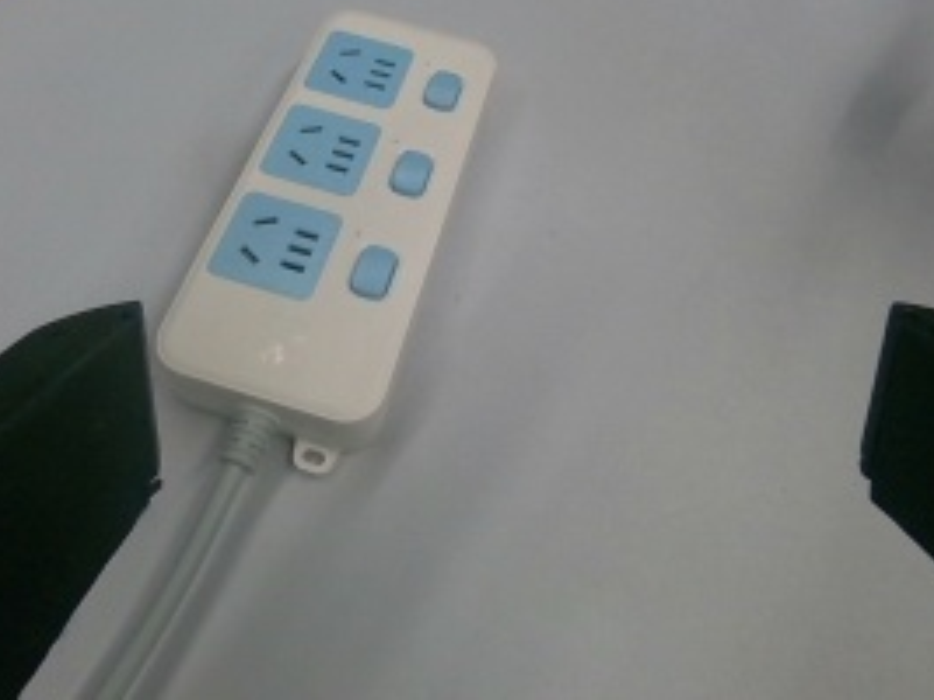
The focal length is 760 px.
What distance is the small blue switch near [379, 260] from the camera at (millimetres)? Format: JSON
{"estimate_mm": 245}

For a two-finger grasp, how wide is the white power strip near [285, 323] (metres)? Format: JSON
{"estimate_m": 0.070}

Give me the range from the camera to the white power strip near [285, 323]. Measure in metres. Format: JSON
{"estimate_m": 0.232}

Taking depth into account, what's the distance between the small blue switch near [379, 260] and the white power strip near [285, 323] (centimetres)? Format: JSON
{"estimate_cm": 3.7}

